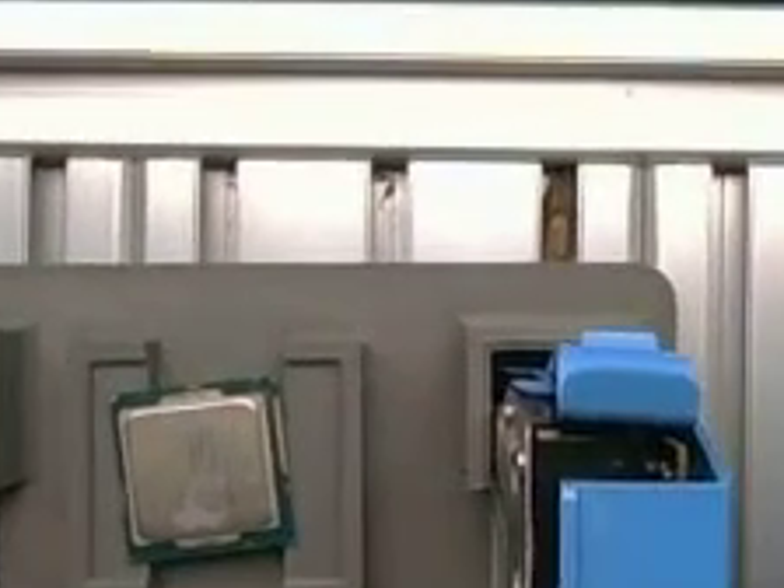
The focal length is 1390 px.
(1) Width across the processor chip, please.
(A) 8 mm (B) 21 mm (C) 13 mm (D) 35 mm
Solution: (D)
